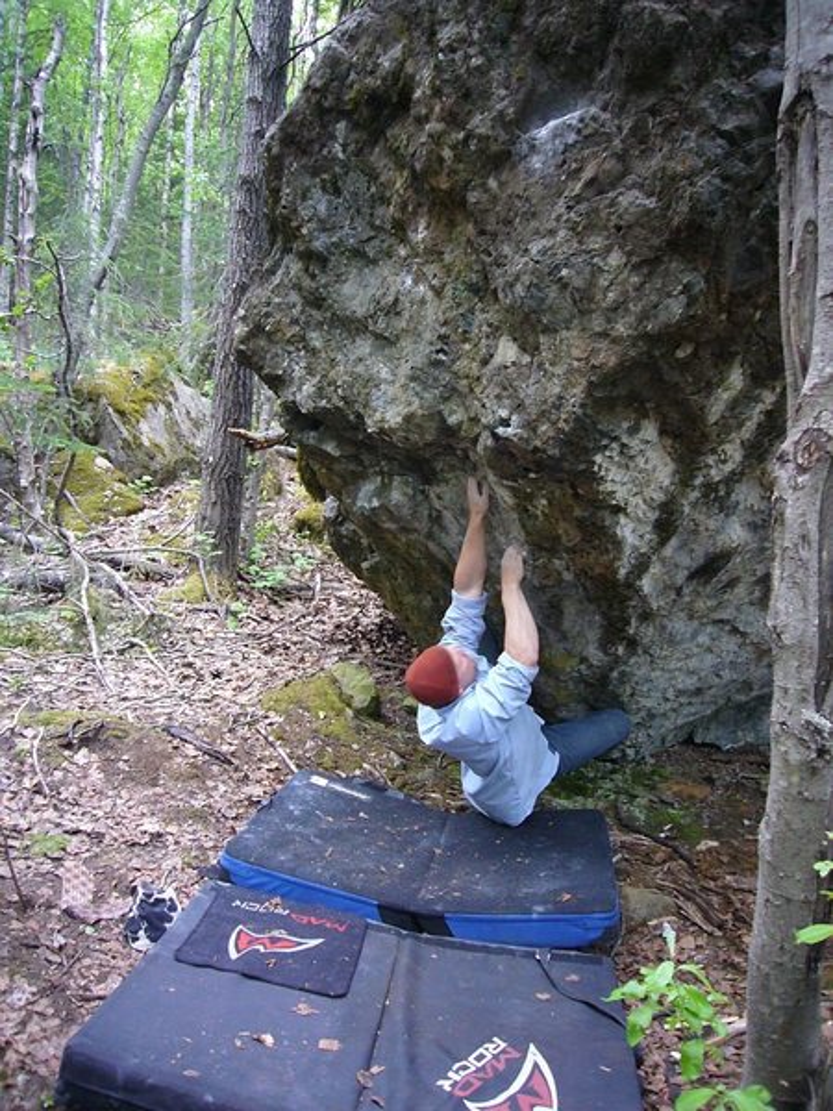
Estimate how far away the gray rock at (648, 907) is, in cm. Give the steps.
Edge pixels: (621, 907), (676, 907)
Actual size ≈ 23.9 cm
Size in the image = 676 - 621 = 55 px
Focal length ≈ 790 px
Distance from the camera = focal length · actual size / size in the image = 790 · 23.9 / 55 = 343.3 cm
